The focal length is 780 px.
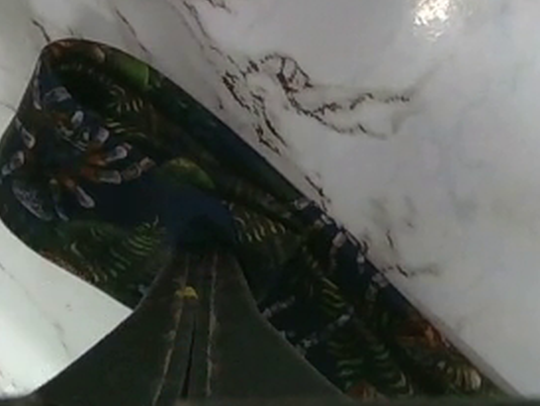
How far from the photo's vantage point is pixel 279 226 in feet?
0.47

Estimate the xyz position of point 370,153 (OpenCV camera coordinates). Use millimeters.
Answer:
(17, -9, 136)

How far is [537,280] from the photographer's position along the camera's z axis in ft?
0.43

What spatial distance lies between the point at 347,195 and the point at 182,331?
51 millimetres

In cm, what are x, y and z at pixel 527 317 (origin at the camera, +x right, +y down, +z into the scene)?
(4.4, 2.0, 13.6)

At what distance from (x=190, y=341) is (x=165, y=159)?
0.156 feet

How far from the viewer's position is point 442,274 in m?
0.14

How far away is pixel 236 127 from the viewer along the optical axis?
5.79 inches

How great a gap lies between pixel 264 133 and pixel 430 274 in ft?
0.13

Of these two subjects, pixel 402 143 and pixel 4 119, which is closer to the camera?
pixel 402 143

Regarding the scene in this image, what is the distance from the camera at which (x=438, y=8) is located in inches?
4.76

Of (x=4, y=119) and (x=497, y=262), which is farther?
(x=4, y=119)

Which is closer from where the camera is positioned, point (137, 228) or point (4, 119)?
point (137, 228)

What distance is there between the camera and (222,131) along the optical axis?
5.76 inches

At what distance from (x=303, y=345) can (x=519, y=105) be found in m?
0.06

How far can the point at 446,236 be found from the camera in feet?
0.45

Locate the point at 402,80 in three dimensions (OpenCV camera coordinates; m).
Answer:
(0.022, -0.020, 0.128)

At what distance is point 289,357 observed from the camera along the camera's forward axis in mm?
93

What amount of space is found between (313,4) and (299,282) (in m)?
0.05

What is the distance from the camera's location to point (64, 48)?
14.4 centimetres
